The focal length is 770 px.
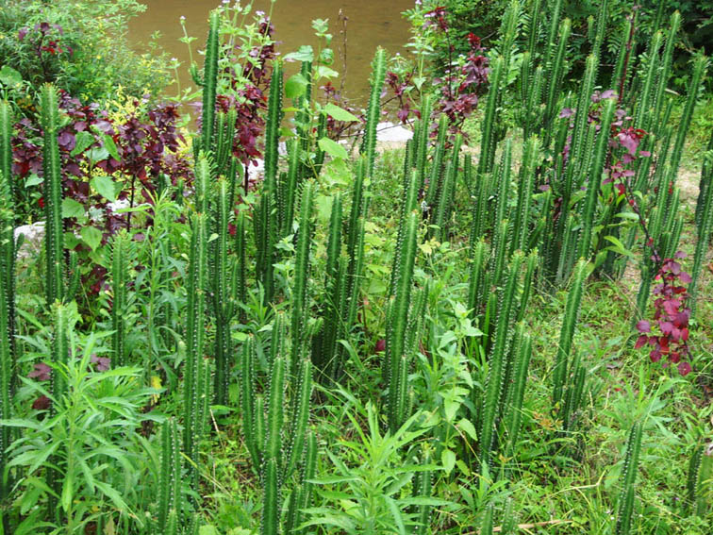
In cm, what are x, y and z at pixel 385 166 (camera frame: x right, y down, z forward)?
(21, -75, 567)

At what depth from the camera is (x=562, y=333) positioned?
2.94m

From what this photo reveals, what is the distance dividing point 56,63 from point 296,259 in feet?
16.1

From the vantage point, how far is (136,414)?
2.47 metres

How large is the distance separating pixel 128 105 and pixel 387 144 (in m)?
2.59

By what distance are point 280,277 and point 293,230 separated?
0.23 meters

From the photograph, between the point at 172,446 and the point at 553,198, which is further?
the point at 553,198

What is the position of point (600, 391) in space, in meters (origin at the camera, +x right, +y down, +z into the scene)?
(1.05, 0.53, 3.28)

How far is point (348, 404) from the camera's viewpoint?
2.95m

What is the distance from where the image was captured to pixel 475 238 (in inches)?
145

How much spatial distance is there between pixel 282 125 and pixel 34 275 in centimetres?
426

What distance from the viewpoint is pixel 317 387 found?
308 cm

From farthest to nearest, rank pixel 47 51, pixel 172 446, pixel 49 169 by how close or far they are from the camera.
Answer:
pixel 47 51 → pixel 49 169 → pixel 172 446

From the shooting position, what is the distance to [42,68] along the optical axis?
5.90 metres

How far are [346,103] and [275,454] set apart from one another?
12.5ft

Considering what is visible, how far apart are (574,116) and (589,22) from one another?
2.14ft

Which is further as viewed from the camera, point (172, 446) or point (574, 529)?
point (574, 529)

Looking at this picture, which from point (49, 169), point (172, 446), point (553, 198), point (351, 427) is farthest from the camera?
point (553, 198)

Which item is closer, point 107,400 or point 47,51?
point 107,400

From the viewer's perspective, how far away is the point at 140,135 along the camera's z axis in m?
3.69

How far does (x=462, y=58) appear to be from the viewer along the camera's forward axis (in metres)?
5.17

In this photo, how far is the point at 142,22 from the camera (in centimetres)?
1145

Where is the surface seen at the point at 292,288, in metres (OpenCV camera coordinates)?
(-0.24, 0.08, 2.89)
